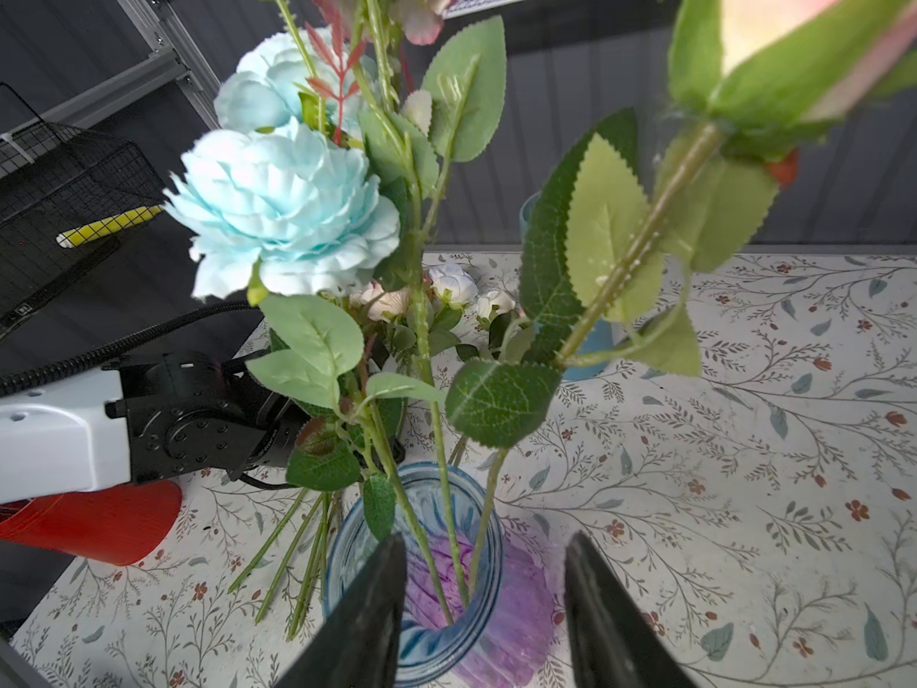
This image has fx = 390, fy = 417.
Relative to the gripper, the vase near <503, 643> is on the right.
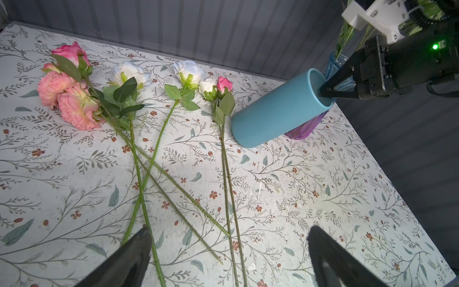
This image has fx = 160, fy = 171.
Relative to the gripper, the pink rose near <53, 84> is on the left.
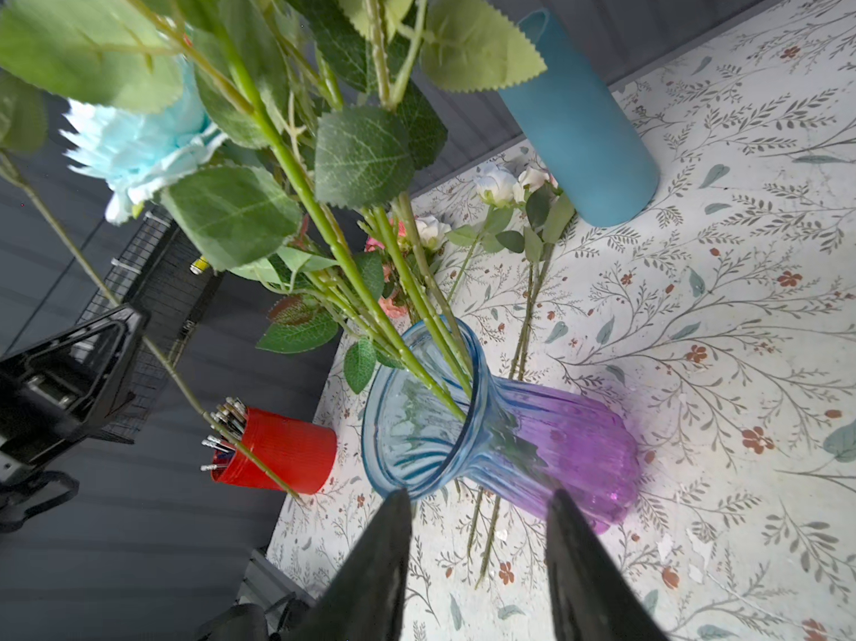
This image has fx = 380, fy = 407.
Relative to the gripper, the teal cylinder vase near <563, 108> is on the right.
